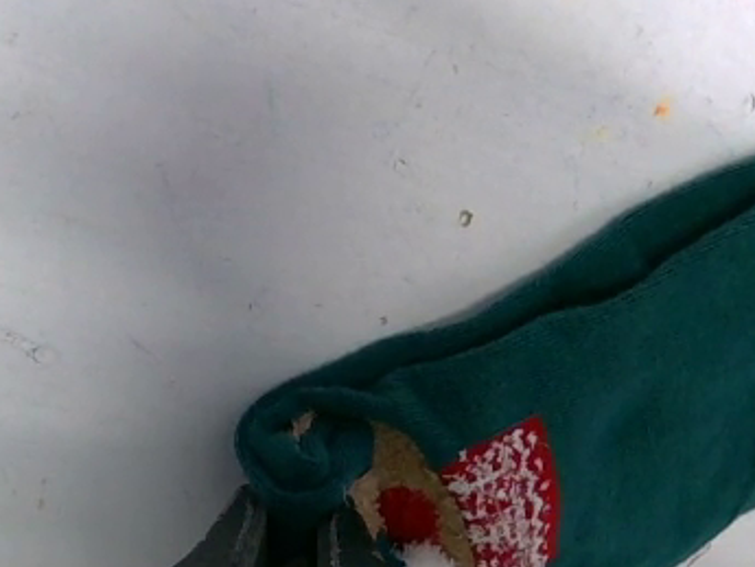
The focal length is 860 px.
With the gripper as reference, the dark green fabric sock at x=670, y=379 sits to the right.
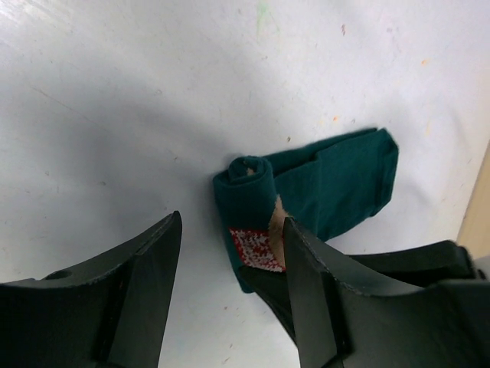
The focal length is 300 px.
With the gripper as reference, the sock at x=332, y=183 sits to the right.
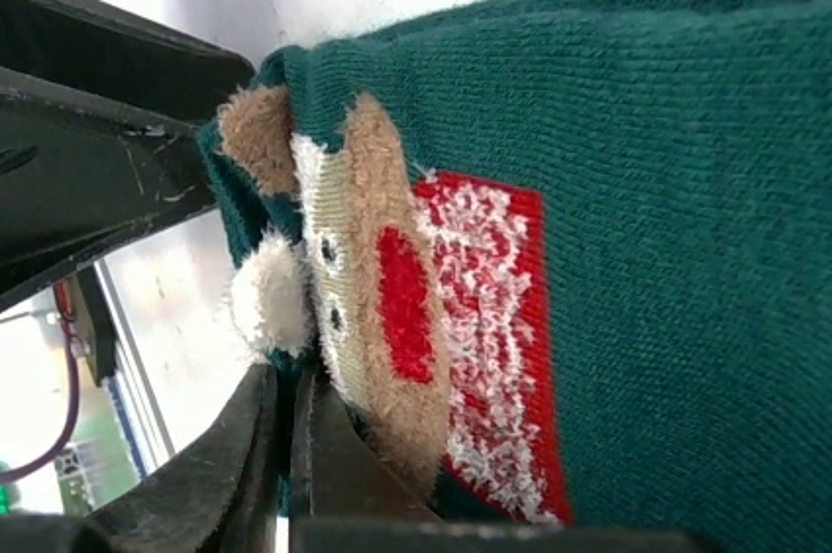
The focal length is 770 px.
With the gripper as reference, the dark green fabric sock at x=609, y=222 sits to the right.
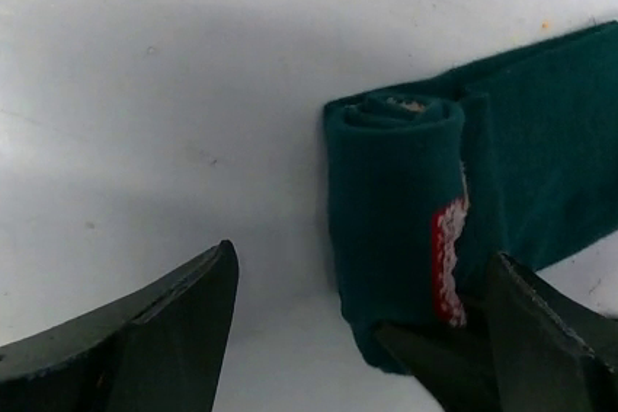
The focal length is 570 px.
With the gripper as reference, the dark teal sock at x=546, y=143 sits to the right.
